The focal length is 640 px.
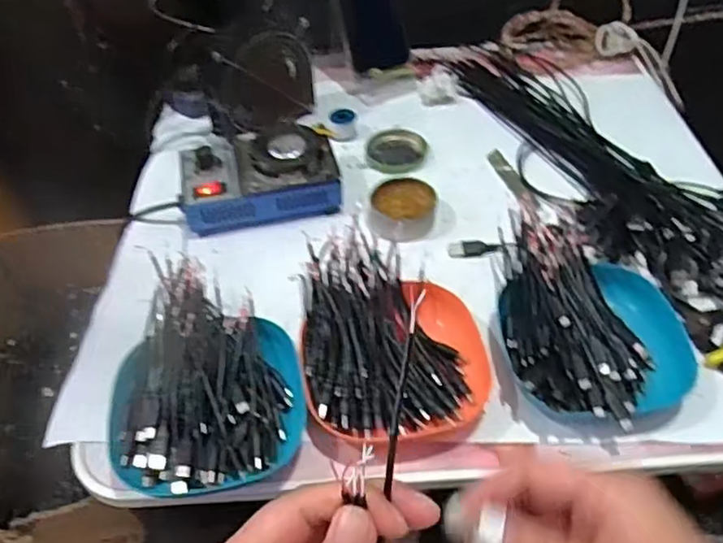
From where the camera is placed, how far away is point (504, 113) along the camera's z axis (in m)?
0.738

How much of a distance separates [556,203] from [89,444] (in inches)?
18.35

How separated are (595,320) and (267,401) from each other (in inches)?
10.08

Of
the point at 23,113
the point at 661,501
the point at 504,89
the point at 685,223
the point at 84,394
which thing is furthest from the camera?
the point at 23,113

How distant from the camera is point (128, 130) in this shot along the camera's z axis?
84.0 cm

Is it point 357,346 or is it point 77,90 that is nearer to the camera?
point 357,346

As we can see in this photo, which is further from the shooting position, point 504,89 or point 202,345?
point 504,89

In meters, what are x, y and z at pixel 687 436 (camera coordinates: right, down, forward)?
(0.238, 0.120, 0.470)

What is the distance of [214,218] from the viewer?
613 mm

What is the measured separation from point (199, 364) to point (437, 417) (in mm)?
180

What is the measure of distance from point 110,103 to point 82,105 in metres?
0.044

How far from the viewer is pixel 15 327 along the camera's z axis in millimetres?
926

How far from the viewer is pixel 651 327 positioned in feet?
1.672

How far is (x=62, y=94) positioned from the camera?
2.735ft

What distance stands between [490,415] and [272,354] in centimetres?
17.2

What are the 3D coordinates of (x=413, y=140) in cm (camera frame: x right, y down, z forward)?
(5.7, -14.4, 70.6)

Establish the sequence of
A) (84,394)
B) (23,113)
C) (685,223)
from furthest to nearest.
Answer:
1. (23,113)
2. (685,223)
3. (84,394)

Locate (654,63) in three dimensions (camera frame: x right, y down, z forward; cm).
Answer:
(36.2, -25.6, 79.6)

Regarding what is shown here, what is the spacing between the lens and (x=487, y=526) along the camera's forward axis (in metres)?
0.269

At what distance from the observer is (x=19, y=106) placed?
34.45 inches

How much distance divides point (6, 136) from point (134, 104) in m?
0.229

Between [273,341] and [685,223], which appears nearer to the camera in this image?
[273,341]

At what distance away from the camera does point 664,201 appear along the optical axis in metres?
0.610
